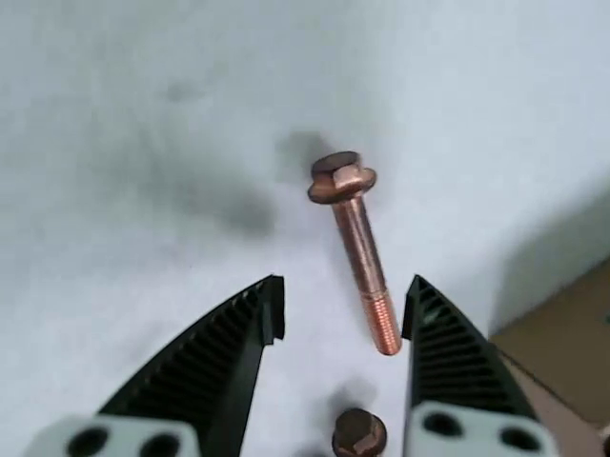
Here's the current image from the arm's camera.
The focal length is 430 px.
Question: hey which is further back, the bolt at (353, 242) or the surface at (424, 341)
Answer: the bolt at (353, 242)

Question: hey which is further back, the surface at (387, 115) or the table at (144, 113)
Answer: the surface at (387, 115)

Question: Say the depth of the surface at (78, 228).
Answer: 125 mm

